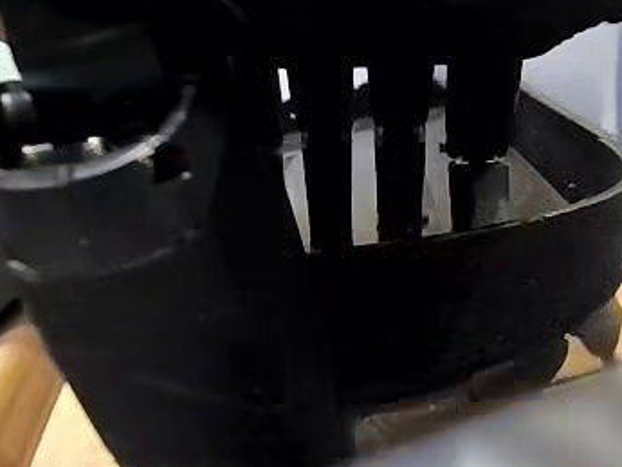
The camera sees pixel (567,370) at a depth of 103 millimeters.
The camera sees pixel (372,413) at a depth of 94 millimeters.
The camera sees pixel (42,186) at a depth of 57 millimeters.
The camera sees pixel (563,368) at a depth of 105 millimeters.
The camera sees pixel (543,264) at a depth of 89 millimeters.
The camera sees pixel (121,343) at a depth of 66 millimeters.
